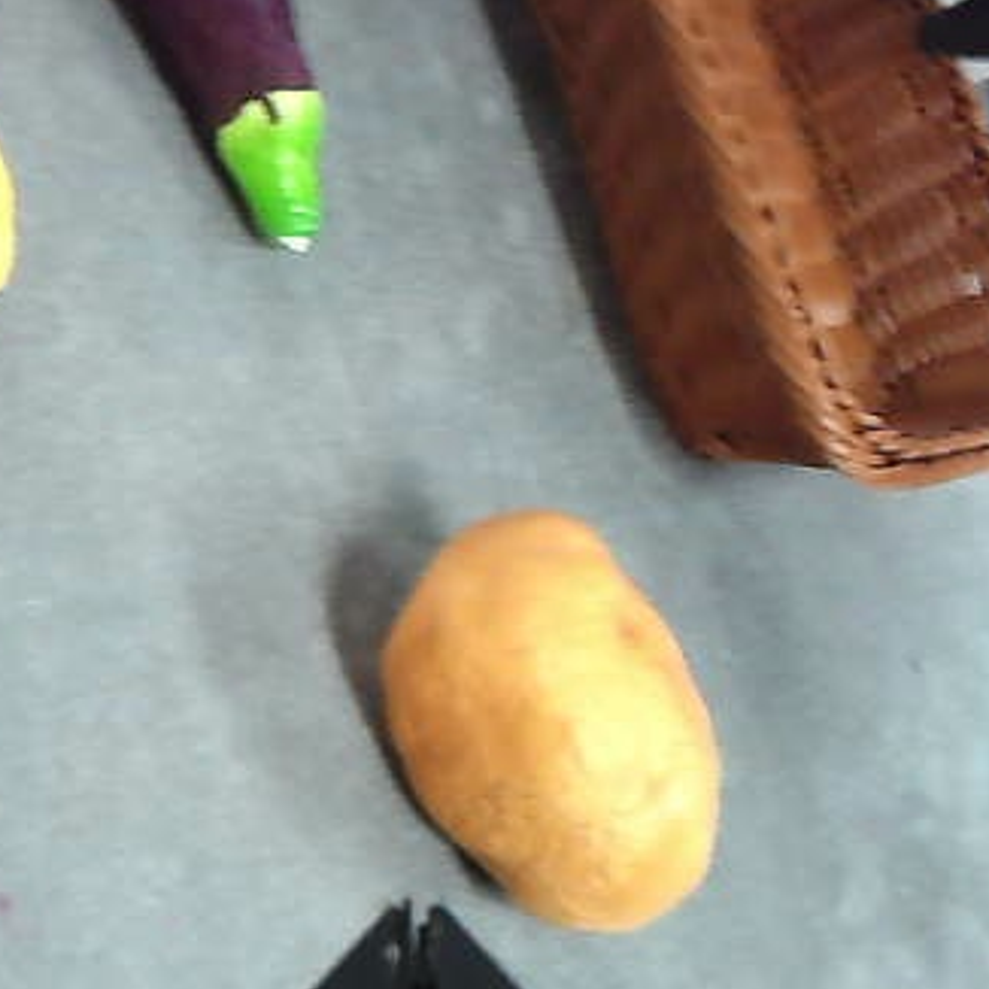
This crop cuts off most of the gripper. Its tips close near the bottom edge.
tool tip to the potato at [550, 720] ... 13.7 centimeters
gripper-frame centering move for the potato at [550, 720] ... right by 2.7 centimeters and down by 3.0 centimeters
